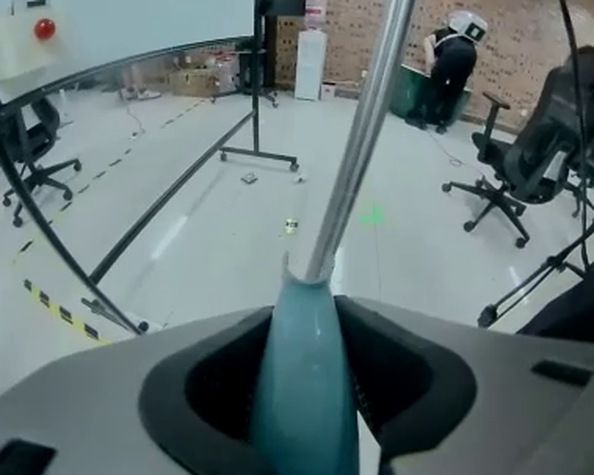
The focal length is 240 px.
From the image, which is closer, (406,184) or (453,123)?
(406,184)

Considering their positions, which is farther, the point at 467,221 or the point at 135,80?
the point at 135,80

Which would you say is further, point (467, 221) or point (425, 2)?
point (425, 2)

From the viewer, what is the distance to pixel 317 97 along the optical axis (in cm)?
260.1

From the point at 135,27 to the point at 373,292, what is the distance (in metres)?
1.192

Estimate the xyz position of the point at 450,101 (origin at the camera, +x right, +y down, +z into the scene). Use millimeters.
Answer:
(1757, -1459, 2067)

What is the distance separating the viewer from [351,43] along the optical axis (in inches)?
89.56

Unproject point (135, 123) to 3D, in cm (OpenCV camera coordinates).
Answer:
(-167.7, -109.5, 194.3)

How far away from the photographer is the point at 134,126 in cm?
188.6

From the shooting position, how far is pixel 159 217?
1167 mm

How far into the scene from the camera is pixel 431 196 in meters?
1.445

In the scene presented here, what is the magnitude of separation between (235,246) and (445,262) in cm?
103.4

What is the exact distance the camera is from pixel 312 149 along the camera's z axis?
174.7 cm

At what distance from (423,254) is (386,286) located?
0.981 feet

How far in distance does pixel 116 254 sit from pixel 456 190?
6.400 feet

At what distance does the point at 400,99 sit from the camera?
7.528 ft

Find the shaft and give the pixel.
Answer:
(369, 88)

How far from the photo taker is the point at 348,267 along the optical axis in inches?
41.97

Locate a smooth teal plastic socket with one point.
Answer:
(306, 419)
